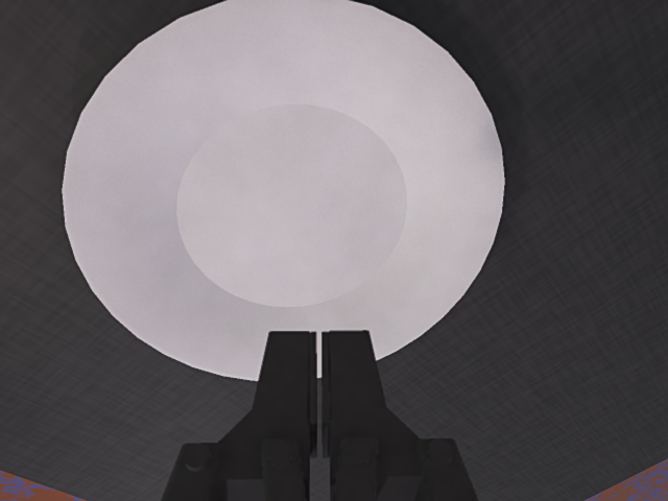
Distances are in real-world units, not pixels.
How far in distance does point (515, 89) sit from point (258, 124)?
0.364ft

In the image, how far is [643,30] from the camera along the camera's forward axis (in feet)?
0.64

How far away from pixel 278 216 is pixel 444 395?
17.9 centimetres

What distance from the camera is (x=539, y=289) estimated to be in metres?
0.27

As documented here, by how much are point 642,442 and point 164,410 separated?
0.38 metres

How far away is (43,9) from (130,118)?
0.144ft

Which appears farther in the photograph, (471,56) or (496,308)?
(496,308)

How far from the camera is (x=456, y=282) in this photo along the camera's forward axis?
0.23m

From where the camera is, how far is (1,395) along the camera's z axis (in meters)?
0.25

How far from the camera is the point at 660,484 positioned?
189.7 cm

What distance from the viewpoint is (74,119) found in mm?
179

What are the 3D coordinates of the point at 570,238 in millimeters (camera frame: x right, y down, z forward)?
(128, -7, 251)

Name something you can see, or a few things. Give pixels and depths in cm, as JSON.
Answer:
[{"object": "plate", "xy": [282, 182], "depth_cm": 20.2}]

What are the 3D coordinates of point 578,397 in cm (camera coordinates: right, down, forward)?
(17.7, 10.6, 33.5)

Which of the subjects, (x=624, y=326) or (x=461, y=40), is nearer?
(x=461, y=40)

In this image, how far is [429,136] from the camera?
0.19 m

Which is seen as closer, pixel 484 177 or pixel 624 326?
pixel 484 177

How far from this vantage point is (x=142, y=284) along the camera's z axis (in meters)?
0.21
